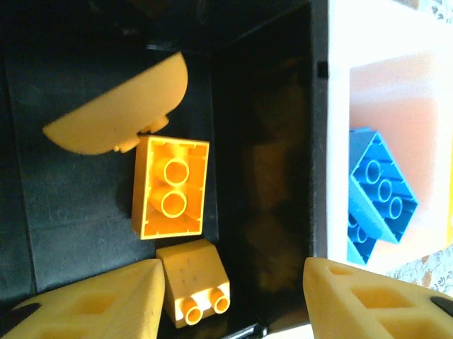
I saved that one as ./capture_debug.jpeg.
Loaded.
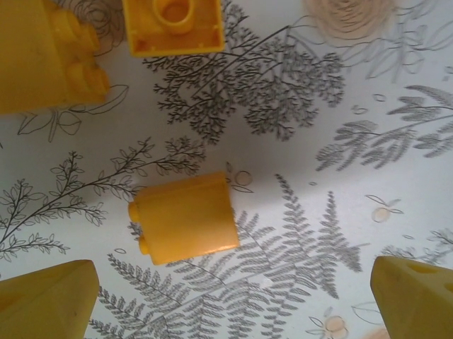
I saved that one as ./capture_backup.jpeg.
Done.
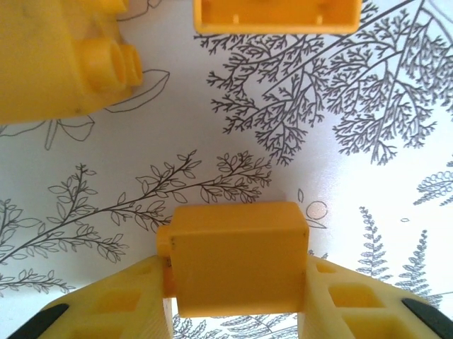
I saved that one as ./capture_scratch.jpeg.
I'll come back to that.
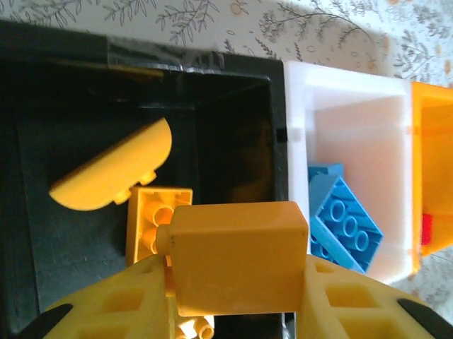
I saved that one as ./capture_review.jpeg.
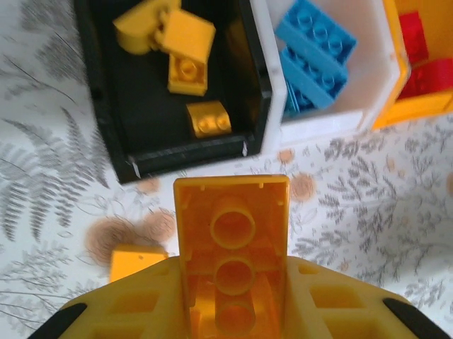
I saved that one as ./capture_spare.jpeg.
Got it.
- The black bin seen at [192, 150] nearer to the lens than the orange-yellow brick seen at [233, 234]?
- no
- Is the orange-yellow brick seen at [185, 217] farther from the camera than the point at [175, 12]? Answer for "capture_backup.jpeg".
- yes
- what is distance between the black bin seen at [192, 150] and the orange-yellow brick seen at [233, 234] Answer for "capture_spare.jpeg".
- approx. 14.6 cm
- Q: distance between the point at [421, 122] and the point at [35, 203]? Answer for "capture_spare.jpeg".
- approx. 42.1 cm
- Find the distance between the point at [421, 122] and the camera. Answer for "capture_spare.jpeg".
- approx. 33.8 cm
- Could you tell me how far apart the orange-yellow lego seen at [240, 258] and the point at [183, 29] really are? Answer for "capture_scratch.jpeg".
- approx. 6.3 cm
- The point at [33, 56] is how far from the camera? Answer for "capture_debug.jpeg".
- approx. 11.9 cm
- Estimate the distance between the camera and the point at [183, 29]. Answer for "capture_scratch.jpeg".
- approx. 7.1 cm
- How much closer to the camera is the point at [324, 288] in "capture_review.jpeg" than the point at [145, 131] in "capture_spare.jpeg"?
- 17.6 cm
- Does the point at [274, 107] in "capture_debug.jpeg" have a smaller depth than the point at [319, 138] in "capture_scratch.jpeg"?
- no
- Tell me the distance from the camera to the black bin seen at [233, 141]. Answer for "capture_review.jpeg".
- approx. 15.1 cm
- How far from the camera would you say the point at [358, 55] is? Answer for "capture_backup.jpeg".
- approx. 12.0 cm
